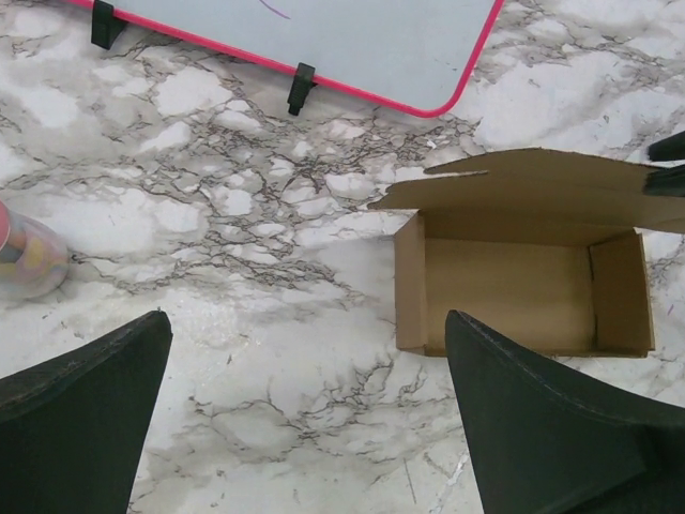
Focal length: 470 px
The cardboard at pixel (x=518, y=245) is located 0.29 m from the end effector's fingertips.
